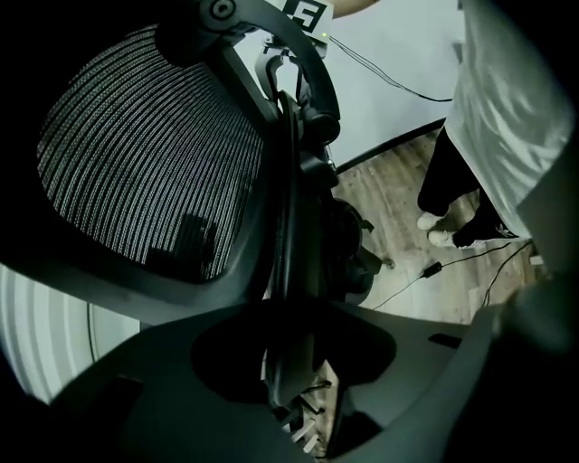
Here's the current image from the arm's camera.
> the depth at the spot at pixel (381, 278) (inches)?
30.4 in.
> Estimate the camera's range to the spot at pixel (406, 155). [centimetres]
79.3 cm.
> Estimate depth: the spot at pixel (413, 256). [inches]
26.3 in.
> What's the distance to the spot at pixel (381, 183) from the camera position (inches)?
35.7 in.
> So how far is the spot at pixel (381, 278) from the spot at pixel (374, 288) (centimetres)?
8.7 cm.
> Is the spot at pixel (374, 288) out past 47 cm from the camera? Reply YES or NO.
YES.
